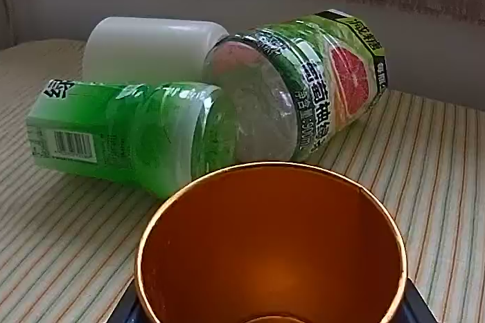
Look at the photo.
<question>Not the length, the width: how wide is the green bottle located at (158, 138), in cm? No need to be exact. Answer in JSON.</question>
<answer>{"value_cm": 5}</answer>
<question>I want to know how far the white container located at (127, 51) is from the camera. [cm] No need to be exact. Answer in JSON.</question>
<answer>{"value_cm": 27}</answer>
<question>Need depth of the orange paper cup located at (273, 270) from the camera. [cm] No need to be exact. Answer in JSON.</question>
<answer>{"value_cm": 15}</answer>
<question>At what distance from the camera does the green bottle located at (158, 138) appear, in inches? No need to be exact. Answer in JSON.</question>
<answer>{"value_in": 8}</answer>
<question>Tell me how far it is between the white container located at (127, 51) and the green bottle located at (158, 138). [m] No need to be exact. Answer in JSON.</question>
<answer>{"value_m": 0.10}</answer>
